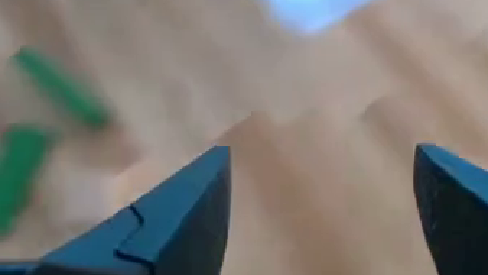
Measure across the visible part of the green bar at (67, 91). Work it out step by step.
True size ≈ 8.6 cm
Edges: (17, 54), (108, 122)
Size in pixels = √((108 - 17)² + (122 - 54)²) = 114 px
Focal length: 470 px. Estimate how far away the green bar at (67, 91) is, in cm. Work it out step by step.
Distance from the camera = focal length × true size / size in pixels = 470 × 8.6 / 114 = 35.5 cm
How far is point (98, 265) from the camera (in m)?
0.057
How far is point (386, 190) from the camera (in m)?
0.311
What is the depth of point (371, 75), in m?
0.339
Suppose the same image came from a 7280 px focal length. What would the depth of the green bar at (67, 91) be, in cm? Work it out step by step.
Distance from the camera = focal length × true size / size in pixels = 7280 × 8.6 / 114 = 549.2 cm
